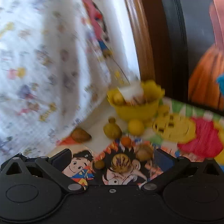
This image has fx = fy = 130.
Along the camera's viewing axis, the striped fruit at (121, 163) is 30.5 cm out.
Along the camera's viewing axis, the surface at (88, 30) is 37.8 cm out.
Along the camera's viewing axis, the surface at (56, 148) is 44.2 cm out.
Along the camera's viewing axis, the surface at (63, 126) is 42.1 cm out.
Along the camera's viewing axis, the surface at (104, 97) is 53.3 cm out.
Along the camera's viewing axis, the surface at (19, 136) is 30.3 cm out.
